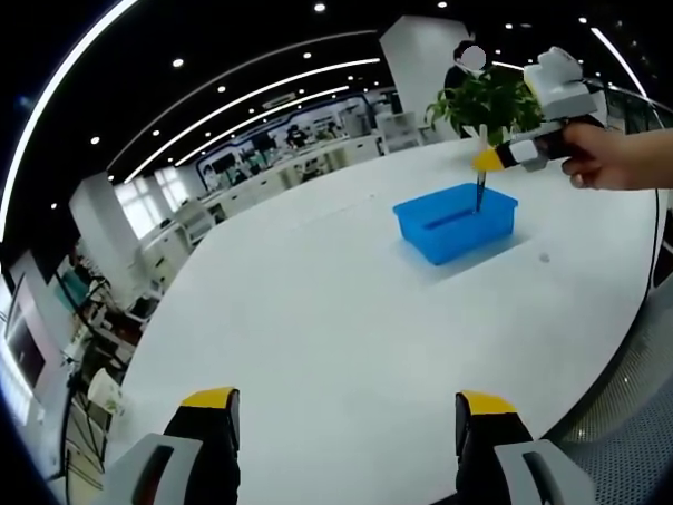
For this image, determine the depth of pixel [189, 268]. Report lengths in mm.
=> Around 681mm.
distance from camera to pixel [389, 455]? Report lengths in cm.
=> 12.2cm, roughly.
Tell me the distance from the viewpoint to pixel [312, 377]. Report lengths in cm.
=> The depth is 21.0cm.
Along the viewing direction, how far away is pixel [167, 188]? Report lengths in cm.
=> I'd estimate 429.7cm.
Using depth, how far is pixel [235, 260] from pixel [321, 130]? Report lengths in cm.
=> 499.9cm or so.
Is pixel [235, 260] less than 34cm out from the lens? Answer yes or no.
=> no
